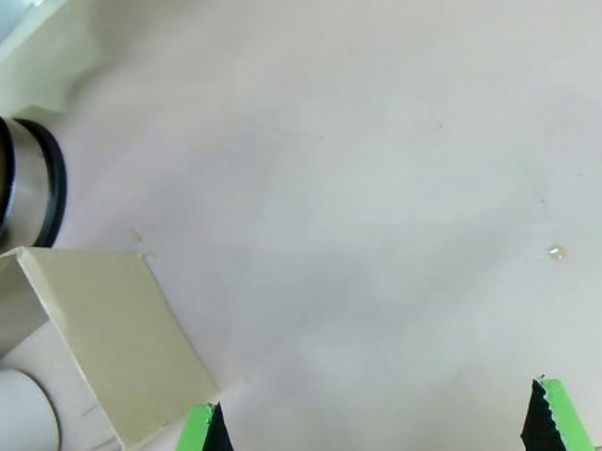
How far back from the lens is pixel column 368, row 343 in meters? Just the number. 0.231
If I'm looking through this camera, how far away is pixel column 474, row 388 in meters? Just the number. 0.217
What's the depth to the brown cardboard carrier @ column 105, row 341 in meters? Just the number. 0.189
camera to pixel column 71, row 48 distance pls
I need it in meters. Just the number. 0.298
How far off is pixel column 447, row 279 from whoever took this picture in meters? Just the number. 0.228
